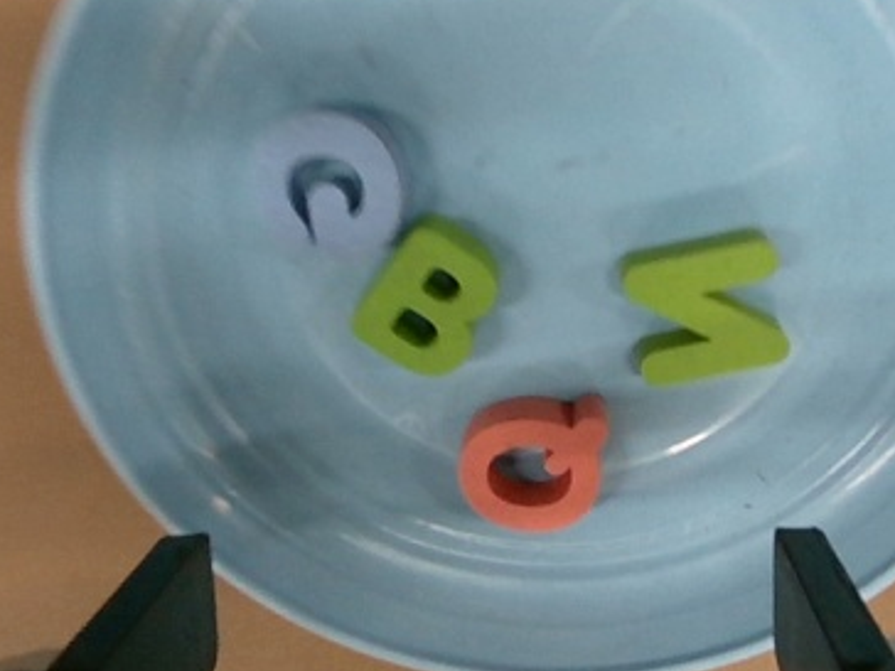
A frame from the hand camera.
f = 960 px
Prompt: gap between jaw tips and the red round uppercase letter, in meters?
Response: 0.04

